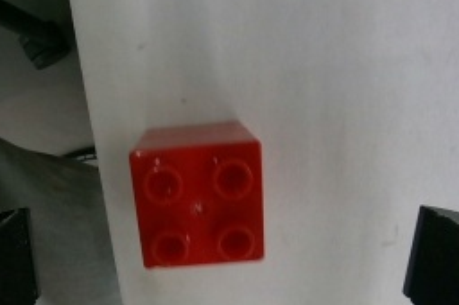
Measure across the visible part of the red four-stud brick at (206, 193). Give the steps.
Real size ~ 3.1 cm
Edge pixels: (136, 199), (262, 190)
Apparent size = sqrt((262 - 136)**2 + (199 - 190)**2) = 126 px
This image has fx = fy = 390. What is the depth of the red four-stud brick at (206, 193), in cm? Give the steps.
Depth = focal length * real size / apparent size = 390 * 3.1 / 126 = 9.6 cm
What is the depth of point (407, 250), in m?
0.142
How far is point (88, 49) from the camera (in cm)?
12.0
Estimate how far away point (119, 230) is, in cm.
14.0
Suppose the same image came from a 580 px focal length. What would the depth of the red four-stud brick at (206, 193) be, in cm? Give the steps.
Depth = focal length * real size / apparent size = 580 * 3.1 / 126 = 14.3 cm
